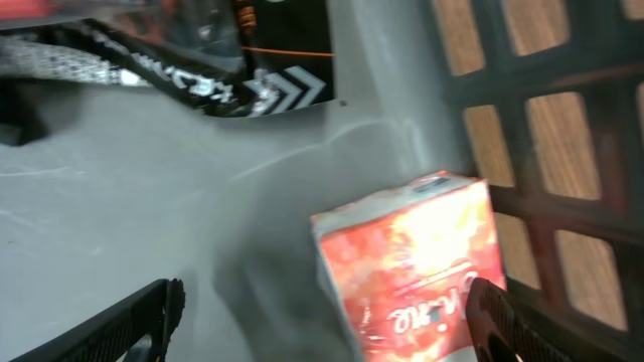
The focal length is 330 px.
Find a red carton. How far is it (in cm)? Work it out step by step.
Location: (408, 240)
Endpoints: (341, 302), (498, 254)
Span in the image = sqrt((498 - 341)^2 + (302 - 254)^2) = 164 px
Actual span ≈ 5.0 cm
Depth = focal length * actual span / span in the image = 330 * 5.0 / 164 = 10.1 cm
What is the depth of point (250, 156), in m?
0.114
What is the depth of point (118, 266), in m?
0.113
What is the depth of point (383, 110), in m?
0.119
